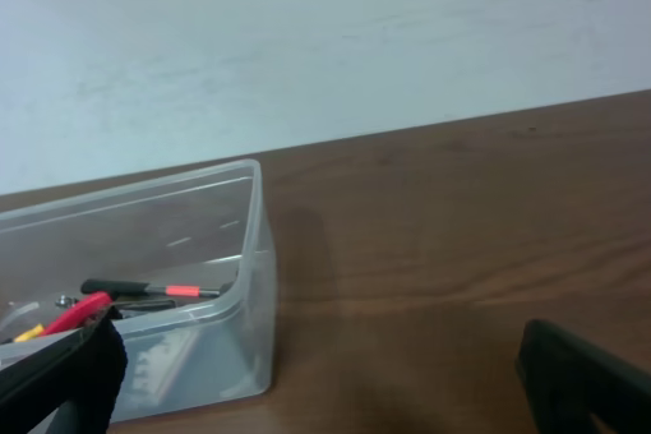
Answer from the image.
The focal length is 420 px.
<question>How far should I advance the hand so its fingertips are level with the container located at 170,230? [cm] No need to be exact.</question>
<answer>27</answer>
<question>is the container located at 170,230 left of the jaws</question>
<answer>Yes.</answer>
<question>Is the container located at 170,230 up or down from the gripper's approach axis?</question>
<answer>down</answer>
